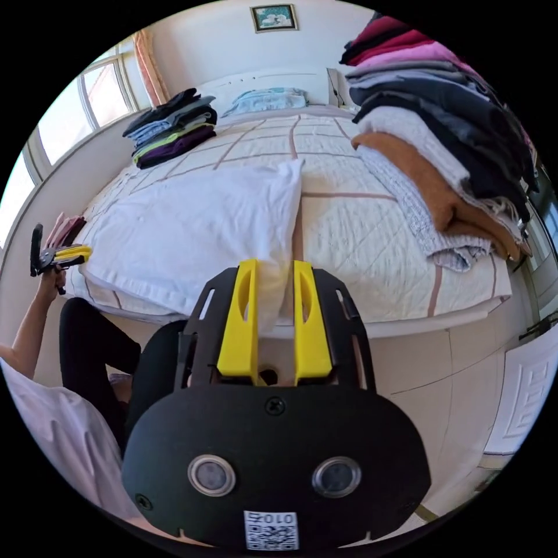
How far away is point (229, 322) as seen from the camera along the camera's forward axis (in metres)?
0.076

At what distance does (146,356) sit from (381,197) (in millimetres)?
396

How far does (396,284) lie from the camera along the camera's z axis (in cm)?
15.3

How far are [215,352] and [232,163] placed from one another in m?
0.378

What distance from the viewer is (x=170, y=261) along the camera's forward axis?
0.576ft

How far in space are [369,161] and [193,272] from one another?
1.133ft

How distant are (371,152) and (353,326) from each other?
32.4 centimetres

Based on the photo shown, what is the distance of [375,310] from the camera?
16.5 centimetres

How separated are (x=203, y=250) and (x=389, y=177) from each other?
0.279 meters

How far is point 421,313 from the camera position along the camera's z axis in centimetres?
15.7

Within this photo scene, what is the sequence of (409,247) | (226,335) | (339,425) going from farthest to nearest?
(409,247) → (226,335) → (339,425)

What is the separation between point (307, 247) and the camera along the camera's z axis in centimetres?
16.9

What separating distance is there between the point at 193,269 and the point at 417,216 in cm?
26.7

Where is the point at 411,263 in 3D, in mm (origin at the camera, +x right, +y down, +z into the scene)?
(150, -24, 147)

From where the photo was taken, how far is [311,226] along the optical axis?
17.6 centimetres

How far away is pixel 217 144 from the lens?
40.7cm

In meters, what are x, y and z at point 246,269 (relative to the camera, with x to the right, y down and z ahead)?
(-0.022, -0.011, 0.107)

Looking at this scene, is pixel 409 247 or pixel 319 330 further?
pixel 409 247

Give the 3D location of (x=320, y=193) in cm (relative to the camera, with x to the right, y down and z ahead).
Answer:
(5.7, -12.5, 19.9)

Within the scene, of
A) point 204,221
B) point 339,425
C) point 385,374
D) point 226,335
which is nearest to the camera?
point 339,425

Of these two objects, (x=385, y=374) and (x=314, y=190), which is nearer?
(x=314, y=190)

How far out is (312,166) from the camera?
24.3cm
